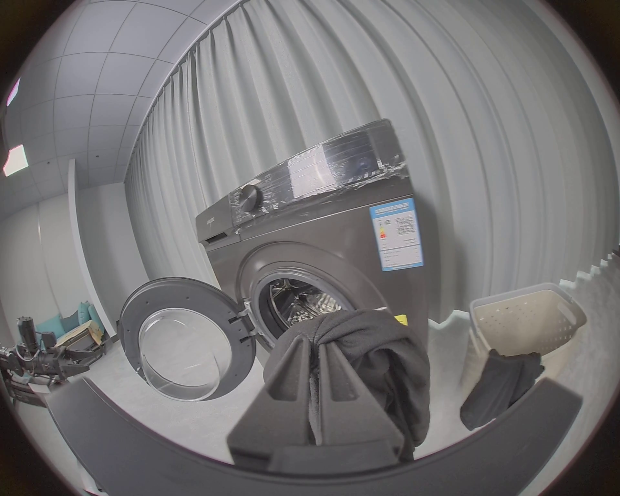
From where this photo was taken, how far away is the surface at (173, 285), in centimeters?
38.7 centimeters

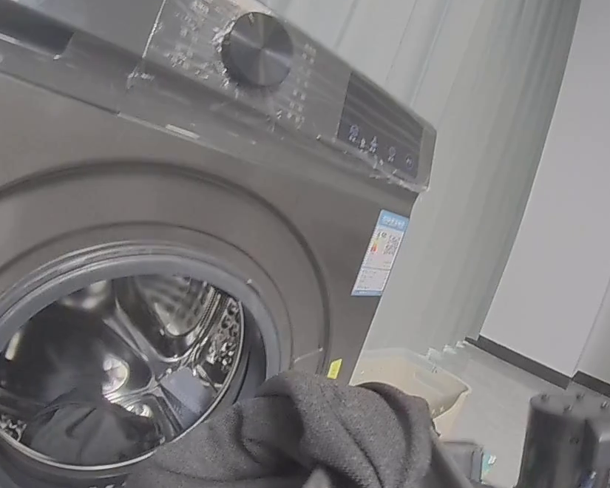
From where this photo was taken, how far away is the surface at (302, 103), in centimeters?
33.1 centimeters

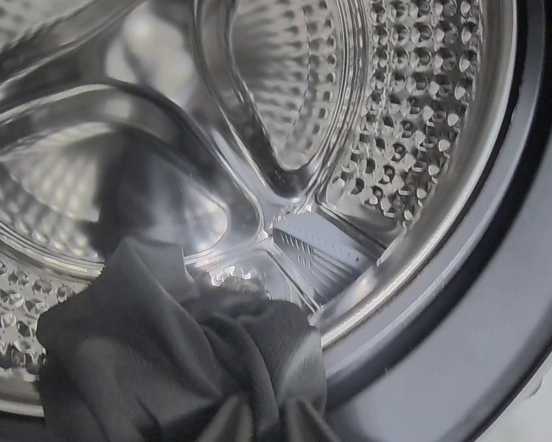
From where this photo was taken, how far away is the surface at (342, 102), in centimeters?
33.0 centimeters

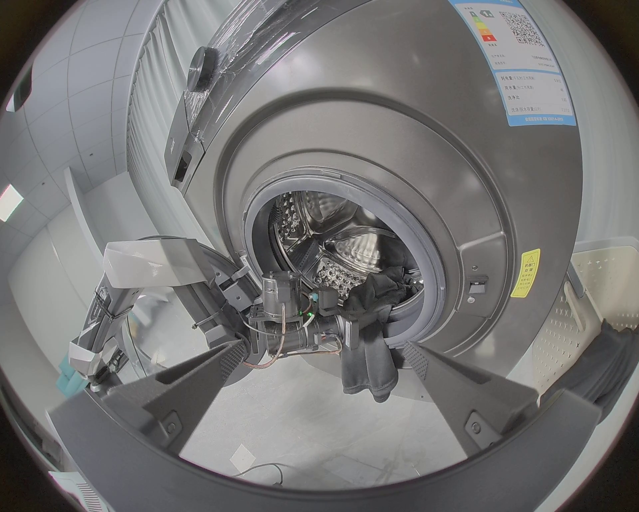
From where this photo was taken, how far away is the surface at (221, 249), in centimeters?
37.8 centimeters

